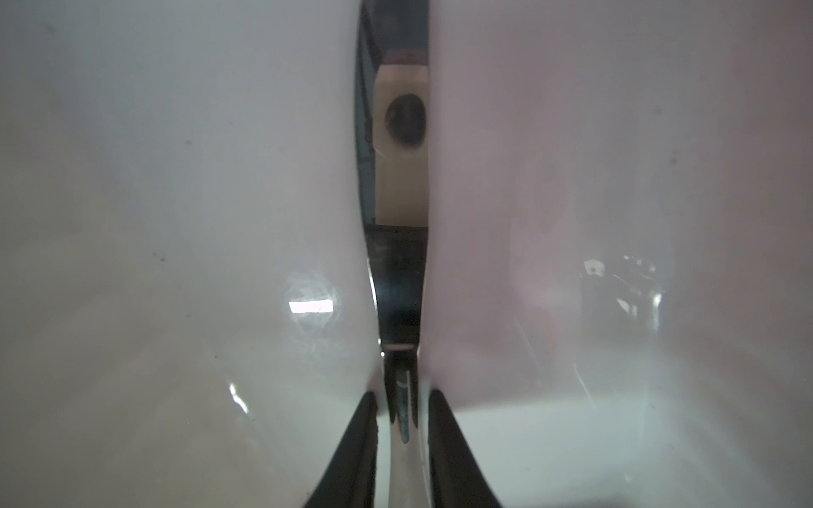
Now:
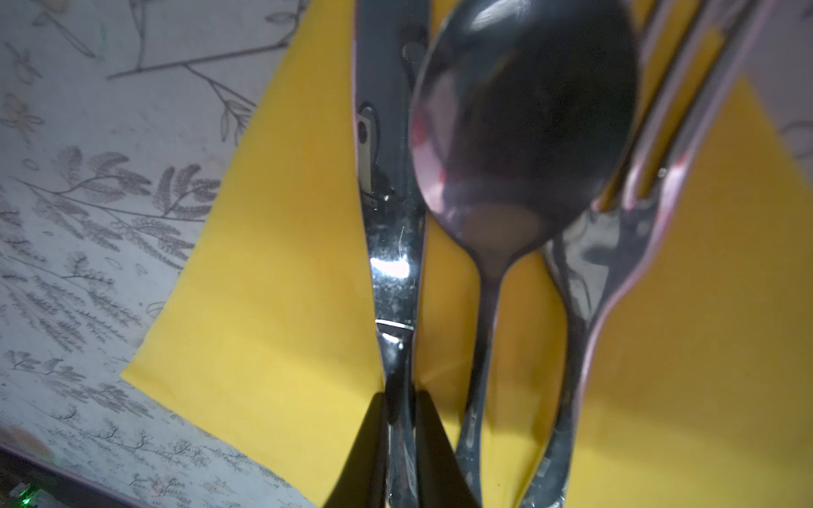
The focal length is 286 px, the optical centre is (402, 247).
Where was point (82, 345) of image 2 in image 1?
out of view
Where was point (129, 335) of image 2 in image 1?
out of view
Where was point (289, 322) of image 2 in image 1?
out of view
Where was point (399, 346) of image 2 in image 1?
moved
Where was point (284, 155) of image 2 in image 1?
out of view
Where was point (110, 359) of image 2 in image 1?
out of view
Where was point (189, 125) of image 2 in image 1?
out of view
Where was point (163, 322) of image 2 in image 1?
out of view
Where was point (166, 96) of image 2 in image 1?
out of view
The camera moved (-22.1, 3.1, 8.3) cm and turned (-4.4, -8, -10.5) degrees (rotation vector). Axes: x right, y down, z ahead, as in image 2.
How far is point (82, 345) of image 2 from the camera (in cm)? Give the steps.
Match in image 1: out of view, so can't triangulate
Depth: about 14.0 cm
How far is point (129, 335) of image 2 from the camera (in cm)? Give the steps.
Match in image 1: out of view, so can't triangulate
Depth: about 12.6 cm
